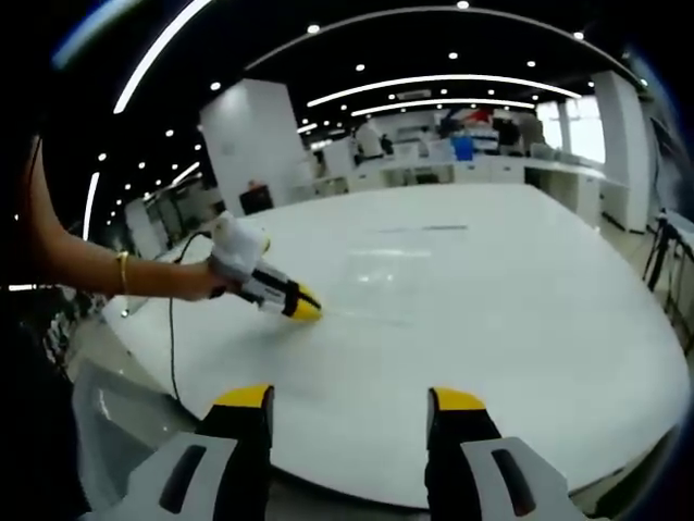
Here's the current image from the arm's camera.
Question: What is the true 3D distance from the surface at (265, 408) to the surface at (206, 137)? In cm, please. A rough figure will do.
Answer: 297cm

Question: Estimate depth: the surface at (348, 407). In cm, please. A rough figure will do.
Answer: 21cm

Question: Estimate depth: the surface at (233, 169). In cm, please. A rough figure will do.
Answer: 224cm

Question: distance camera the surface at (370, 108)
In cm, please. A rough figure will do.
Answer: 426cm

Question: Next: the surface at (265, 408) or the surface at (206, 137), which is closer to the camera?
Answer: the surface at (265, 408)

